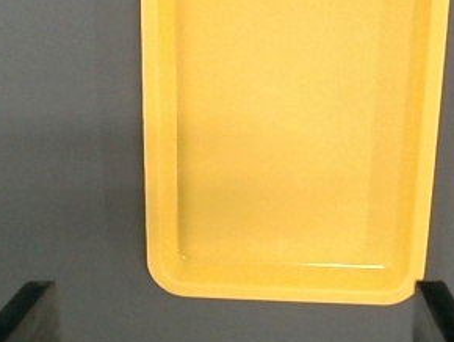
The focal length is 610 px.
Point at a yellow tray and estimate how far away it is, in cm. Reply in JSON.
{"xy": [293, 61], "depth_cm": 55.5}
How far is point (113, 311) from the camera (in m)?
0.62
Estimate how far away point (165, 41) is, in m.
0.54
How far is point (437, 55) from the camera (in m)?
0.52
